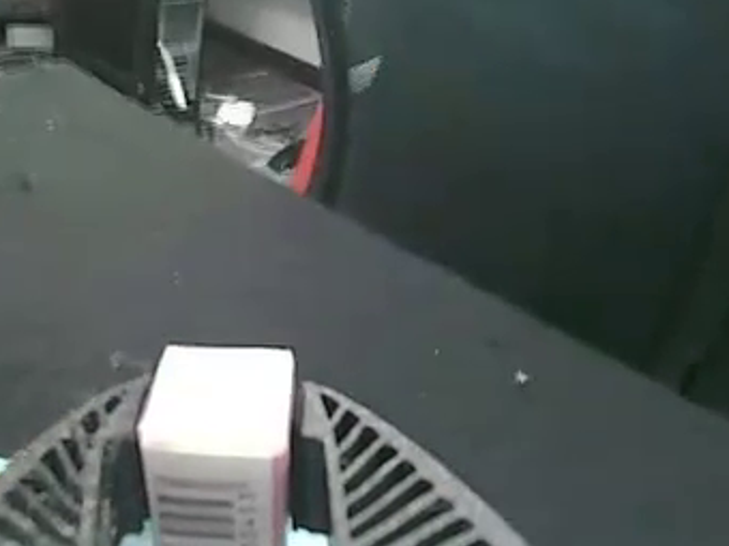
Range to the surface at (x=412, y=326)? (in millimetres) About 489 mm
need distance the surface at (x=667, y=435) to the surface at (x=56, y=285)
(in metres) About 0.292 m
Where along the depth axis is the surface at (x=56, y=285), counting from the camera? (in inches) About 18.1 in
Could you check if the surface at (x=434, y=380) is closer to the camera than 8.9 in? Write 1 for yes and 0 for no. 0
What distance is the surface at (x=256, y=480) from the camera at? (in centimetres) About 12.0 cm
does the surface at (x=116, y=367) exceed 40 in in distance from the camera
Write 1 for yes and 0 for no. 0
